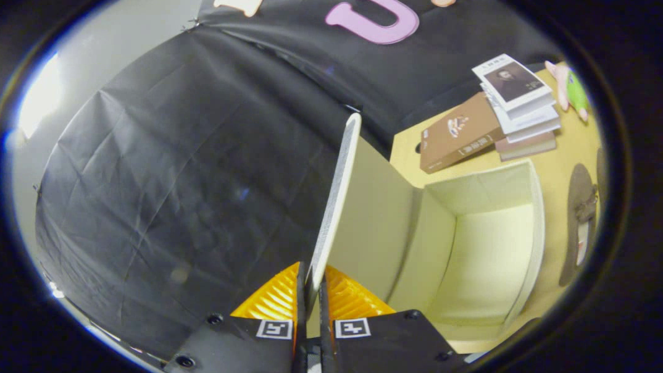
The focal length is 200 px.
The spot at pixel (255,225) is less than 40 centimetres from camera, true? no
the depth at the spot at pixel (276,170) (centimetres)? Estimated at 68.9 centimetres.
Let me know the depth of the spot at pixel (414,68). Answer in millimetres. Around 655 millimetres.
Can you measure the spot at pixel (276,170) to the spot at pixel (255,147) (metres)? Roughly 0.118 metres.
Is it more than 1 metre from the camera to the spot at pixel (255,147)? no
